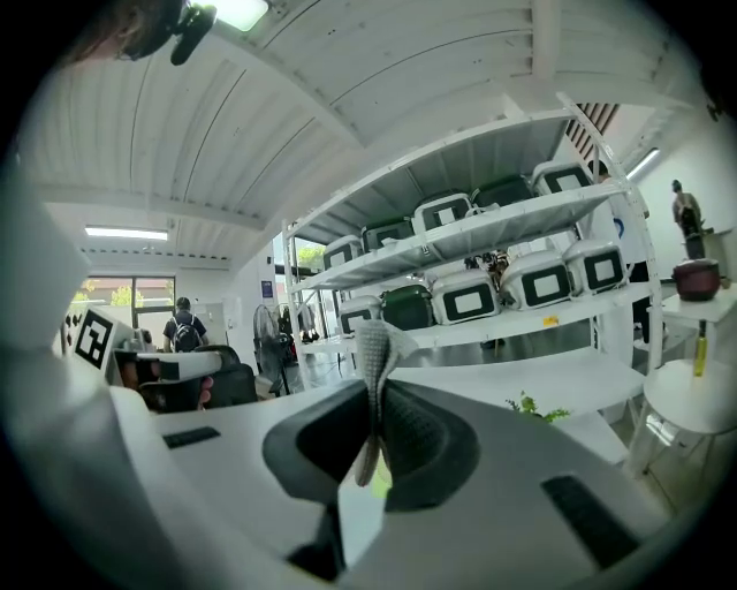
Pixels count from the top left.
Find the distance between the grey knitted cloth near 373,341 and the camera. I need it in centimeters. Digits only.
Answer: 10.0
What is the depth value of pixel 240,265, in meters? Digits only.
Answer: 3.189
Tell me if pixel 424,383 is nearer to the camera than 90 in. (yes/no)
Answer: Yes.
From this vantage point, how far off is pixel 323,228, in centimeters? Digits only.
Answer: 126.4
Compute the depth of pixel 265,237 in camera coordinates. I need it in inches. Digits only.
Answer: 100.6
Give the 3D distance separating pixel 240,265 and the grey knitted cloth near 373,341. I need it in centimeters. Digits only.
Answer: 431.2
